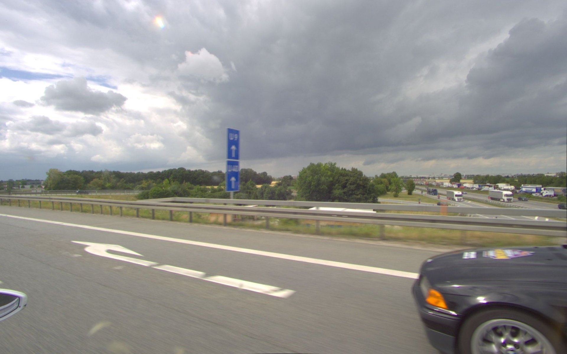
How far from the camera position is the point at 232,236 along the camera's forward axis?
840 centimetres

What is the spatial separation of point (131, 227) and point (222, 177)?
373 centimetres

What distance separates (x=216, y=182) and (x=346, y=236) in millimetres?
5787

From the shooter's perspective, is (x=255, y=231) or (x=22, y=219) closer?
(x=255, y=231)

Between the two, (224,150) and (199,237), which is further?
(224,150)

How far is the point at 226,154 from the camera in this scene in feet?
38.0

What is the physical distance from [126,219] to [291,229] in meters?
7.32

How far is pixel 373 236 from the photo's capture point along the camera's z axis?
8845 mm

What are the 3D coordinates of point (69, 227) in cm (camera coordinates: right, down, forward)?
(-751, 152, 1015)

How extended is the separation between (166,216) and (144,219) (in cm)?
162

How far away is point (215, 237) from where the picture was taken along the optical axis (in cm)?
822

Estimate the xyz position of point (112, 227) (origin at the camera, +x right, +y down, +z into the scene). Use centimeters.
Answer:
(-603, 152, 1017)

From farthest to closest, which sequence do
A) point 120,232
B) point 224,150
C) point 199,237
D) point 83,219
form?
point 83,219 > point 224,150 > point 120,232 > point 199,237

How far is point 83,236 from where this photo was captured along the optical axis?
831 centimetres

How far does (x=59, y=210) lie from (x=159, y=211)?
24.7 feet

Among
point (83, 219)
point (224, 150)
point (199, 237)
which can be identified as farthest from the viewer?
point (83, 219)

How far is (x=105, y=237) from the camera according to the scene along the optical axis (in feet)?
26.5

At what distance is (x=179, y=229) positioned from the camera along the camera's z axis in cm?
971

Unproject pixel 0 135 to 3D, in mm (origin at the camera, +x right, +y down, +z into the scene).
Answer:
(-31806, -5074, 32496)

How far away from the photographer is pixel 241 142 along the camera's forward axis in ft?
40.3

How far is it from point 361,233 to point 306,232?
5.78 ft

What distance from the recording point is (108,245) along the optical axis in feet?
23.3

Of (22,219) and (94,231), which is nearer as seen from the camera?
(94,231)
